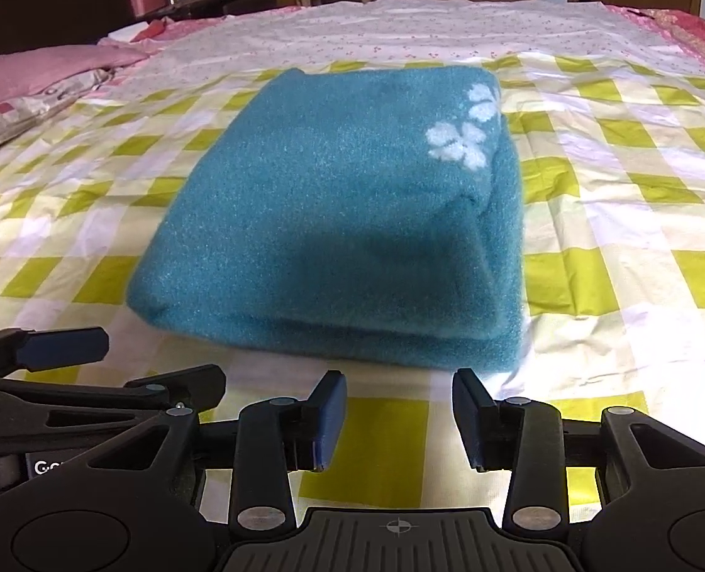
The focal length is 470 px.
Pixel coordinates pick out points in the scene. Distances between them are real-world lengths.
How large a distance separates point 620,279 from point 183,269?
25.4 cm

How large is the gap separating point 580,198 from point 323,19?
94.0cm

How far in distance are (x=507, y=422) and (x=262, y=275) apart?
6.30 inches

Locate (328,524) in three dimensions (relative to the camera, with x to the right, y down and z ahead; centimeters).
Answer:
(-0.4, 3.3, 5.9)

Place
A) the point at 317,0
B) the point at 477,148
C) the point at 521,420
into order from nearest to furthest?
the point at 521,420 < the point at 477,148 < the point at 317,0

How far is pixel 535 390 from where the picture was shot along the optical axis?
0.217 metres

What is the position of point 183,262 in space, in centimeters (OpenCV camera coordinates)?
(-9.1, -1.2, 24.2)

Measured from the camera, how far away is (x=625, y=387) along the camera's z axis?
203 millimetres

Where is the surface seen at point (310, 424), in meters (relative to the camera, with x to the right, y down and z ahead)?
(-0.009, 0.030, 0.099)

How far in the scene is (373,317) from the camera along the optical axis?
0.715 feet

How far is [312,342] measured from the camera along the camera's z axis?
9.64 inches

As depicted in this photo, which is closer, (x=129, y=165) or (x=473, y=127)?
(x=473, y=127)

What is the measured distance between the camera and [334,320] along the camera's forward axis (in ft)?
0.740

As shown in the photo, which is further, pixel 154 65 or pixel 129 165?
pixel 154 65

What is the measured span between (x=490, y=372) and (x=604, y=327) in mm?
73

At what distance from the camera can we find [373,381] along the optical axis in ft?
0.780

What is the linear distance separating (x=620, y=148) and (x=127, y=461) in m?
0.457

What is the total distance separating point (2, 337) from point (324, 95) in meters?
0.280

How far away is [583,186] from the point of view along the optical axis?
1.063ft

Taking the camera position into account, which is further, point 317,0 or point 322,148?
point 317,0

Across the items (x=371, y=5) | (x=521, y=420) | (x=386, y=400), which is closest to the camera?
(x=521, y=420)

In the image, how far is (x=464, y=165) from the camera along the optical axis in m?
0.261

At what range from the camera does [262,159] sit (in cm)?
28.7
